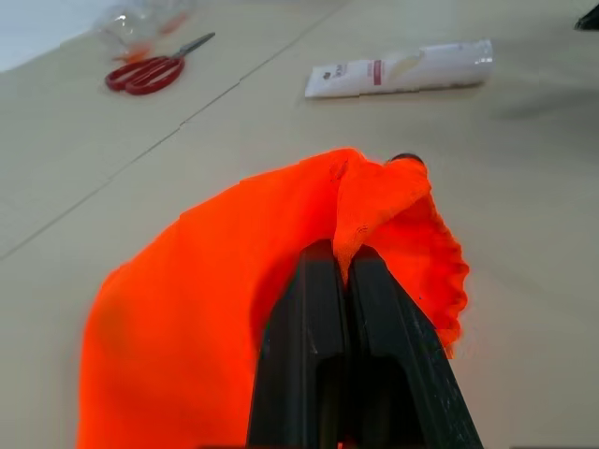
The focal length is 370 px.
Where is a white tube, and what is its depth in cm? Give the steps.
Location: (452, 65)
Opposite edges: (309, 80), (492, 61)
Apparent size = sqrt((492 - 309)^2 + (80 - 61)^2) = 184 px
Actual size: about 15.9 cm
Distance = focal length * actual size / apparent size = 370 * 15.9 / 184 = 32.0 cm
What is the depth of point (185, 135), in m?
0.340
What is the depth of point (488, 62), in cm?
29.9
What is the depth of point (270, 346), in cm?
6.4
